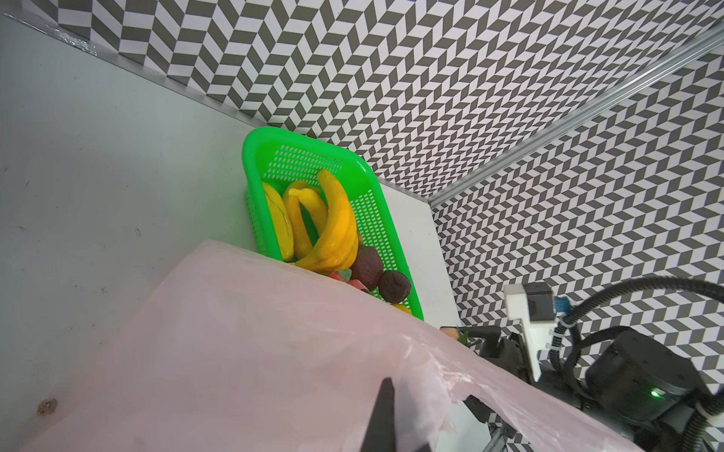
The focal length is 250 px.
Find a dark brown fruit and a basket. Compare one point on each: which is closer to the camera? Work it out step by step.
Dark brown fruit: pixel (396, 286), depth ≈ 45.1 cm
Basket: pixel (283, 157), depth ≈ 40.8 cm
Compare the depths: 40.8 < 45.1
Closer: basket
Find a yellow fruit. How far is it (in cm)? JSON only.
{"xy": [280, 214], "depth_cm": 39.3}
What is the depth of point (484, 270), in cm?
82.1
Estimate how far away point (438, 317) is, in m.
0.714
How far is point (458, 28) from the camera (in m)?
0.417
